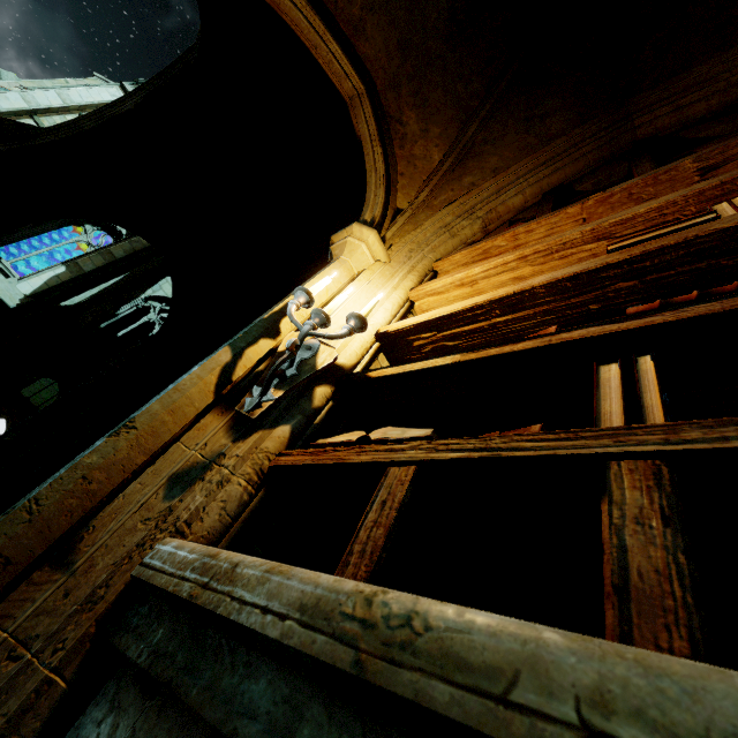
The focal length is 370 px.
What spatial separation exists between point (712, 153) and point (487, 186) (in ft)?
5.89

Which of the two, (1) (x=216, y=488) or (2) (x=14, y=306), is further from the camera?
(2) (x=14, y=306)

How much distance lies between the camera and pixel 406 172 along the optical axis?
382 centimetres

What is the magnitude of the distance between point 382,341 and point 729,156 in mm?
2153

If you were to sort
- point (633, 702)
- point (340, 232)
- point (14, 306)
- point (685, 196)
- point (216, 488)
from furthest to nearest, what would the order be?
point (14, 306)
point (340, 232)
point (685, 196)
point (216, 488)
point (633, 702)

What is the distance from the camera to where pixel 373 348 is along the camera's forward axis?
2301 mm

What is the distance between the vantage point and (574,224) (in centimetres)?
251

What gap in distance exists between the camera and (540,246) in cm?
216

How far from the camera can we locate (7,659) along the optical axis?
40.4 inches

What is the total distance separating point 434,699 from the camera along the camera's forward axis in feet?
1.65

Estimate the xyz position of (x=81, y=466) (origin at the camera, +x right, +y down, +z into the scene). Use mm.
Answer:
(-1067, 361, 1368)

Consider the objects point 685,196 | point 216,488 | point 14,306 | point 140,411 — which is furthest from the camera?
point 14,306

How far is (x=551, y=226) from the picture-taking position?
2.58 m

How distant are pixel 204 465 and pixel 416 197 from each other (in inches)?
128

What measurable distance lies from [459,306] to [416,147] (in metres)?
2.79

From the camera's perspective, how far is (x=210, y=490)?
4.72 feet

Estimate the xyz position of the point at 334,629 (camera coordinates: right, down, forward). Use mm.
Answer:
(-61, 466, 662)

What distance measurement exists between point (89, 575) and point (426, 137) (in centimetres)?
446

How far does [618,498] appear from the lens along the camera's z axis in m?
0.74

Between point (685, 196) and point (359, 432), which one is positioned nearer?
point (359, 432)

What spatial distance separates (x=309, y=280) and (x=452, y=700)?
2.34m

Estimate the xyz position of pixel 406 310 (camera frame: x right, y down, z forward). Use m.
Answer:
(0.27, -0.42, 2.66)

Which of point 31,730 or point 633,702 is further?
point 31,730
